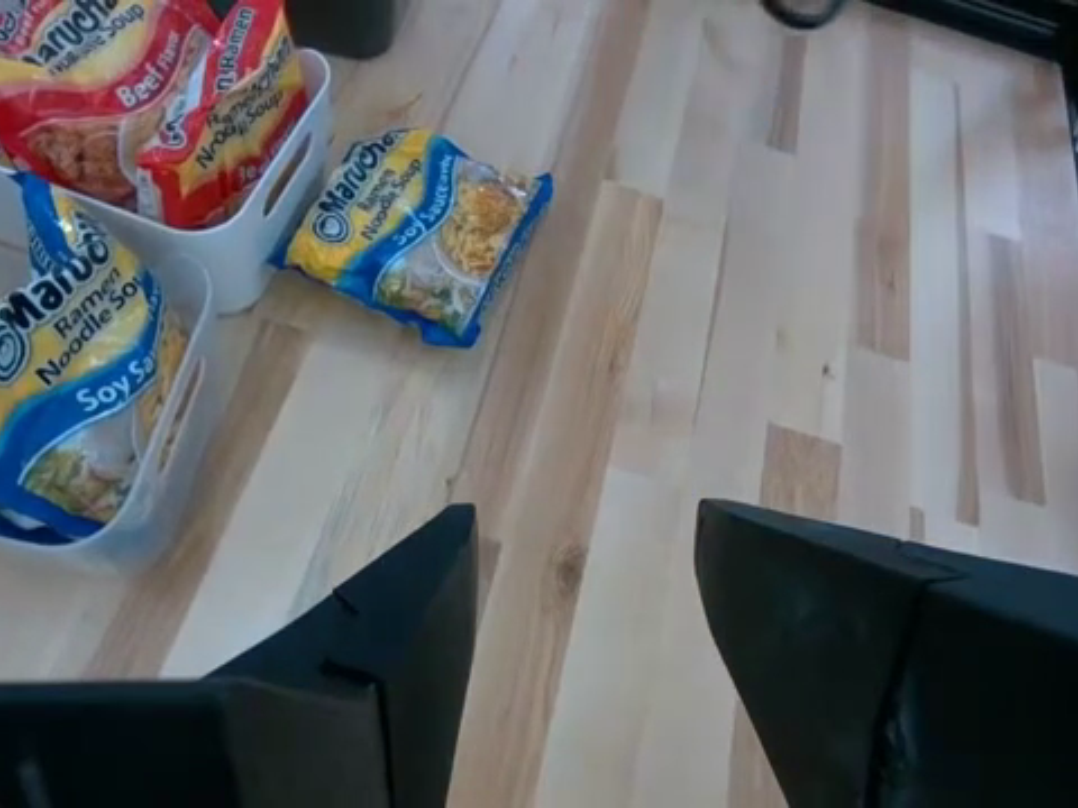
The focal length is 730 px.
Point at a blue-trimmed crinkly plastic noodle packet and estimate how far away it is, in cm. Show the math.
Pixel: (418, 223)
Opposite edges: (332, 178), (510, 270)
Size in the image = √((510 - 332)² + (270 - 178)²) = 200 px
Actual size ≈ 11.3 cm
Distance from the camera = focal length × actual size / size in the image = 730 × 11.3 / 200 = 41.2 cm
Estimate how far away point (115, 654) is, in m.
0.317
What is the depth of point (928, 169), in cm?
56.0
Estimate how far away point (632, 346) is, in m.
0.437
